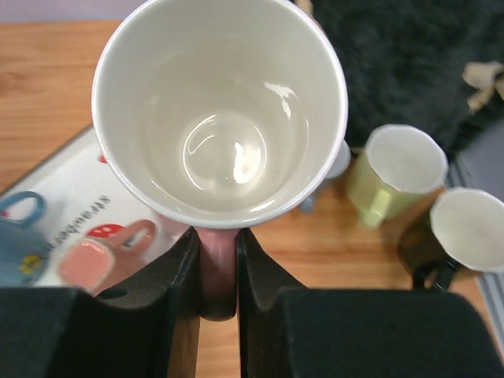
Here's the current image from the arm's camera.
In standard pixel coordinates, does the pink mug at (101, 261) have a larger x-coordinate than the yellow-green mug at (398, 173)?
No.
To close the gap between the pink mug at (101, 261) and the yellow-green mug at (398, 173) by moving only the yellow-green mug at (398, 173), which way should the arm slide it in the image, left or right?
Left.
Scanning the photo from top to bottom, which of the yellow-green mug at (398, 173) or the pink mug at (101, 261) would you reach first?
The yellow-green mug.
